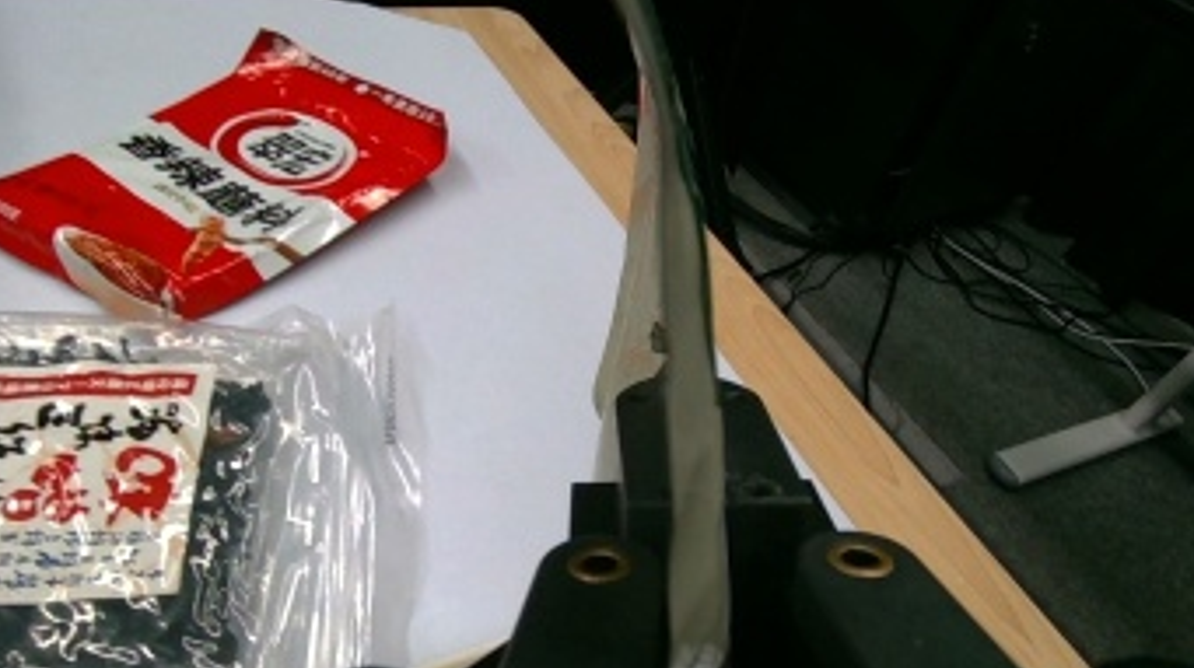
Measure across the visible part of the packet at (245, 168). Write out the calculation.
True size ≈ 21.4 cm
Edges: (34, 261), (406, 98)
Size in the image = √((406 − 34)² + (261 − 98)²) = 406 px
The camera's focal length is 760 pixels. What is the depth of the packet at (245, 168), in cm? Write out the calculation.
Depth = focal length × true size / size in the image = 760 × 21.4 / 406 = 40.1 cm
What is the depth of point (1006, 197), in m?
1.899
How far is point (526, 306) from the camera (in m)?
0.397
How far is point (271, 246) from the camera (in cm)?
36.6
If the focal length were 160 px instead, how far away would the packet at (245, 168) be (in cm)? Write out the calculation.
Depth = focal length × true size / size in the image = 160 × 21.4 / 406 = 8.4 cm
